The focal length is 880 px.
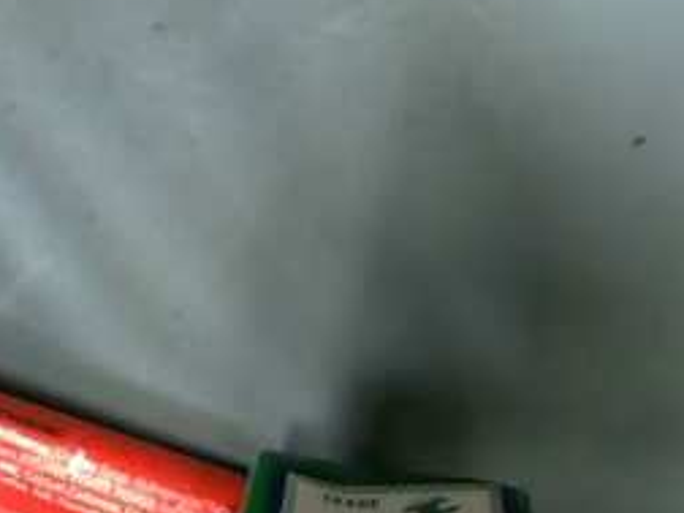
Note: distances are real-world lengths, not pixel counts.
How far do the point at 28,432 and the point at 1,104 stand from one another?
4.0cm

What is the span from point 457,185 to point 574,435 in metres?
0.036

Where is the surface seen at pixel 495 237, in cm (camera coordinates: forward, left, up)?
(10.8, -1.9, 0.2)

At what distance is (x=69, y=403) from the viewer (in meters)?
0.116

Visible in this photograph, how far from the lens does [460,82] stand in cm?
10.4

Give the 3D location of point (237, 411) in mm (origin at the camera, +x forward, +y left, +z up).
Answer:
(115, 13, -20)

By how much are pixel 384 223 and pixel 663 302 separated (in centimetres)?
3.6

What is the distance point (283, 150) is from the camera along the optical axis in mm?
108

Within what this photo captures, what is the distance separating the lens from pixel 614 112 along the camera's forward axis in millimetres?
103

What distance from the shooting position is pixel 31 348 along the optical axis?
0.380ft

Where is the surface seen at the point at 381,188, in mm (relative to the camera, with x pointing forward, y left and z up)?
(108, -5, 8)

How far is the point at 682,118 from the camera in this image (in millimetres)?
102

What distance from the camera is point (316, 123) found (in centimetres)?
10.7

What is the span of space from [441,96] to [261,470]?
48mm

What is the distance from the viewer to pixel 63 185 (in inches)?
4.39

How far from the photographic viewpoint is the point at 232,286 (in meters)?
0.112

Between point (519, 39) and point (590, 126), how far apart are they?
0.013 meters

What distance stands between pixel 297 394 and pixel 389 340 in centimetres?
1.4
